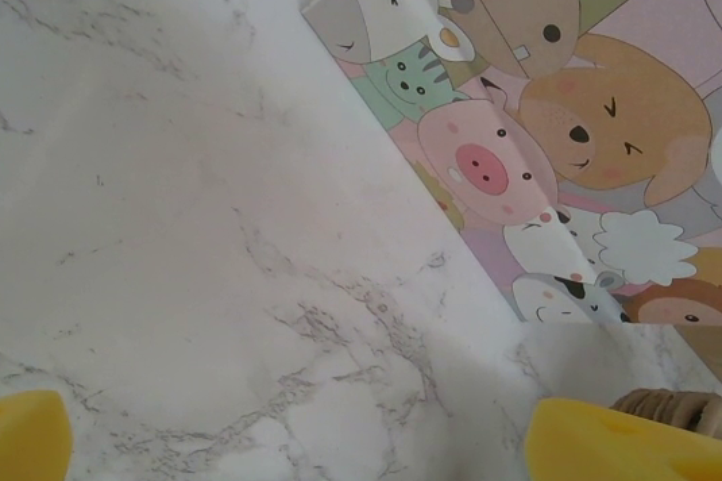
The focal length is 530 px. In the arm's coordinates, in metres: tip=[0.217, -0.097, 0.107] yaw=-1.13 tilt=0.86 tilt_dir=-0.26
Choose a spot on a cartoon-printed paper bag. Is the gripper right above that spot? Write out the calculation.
Cartoon-printed paper bag: pixel (567, 142)
Where the gripper would land: (123, 373)
Error right in the image ≈ 0.138 m
Error up in the image ≈ 0.085 m
Image right, in the arm's axes = (cos(yaw), sin(yaw)) = (cos(-1.13), sin(-1.13)) = (0.427, -0.904)
Image up, in the arm's axes = (-sin(yaw), cos(yaw)) = (0.904, 0.427)
Move = error right * image right + error up * image up = 0.138 * (0.427, -0.904) + 0.085 * (0.904, 0.427) = (0.136, -0.088) m
Goal = tip + move = (0.217, -0.097) + (0.136, -0.088) = (0.353, -0.185) m
Length of the move = sqrt(0.136^2 + (-0.088)^2) = 0.162 m
Lined up (within 0.02 m)? 0.162 >= 0.02, so no
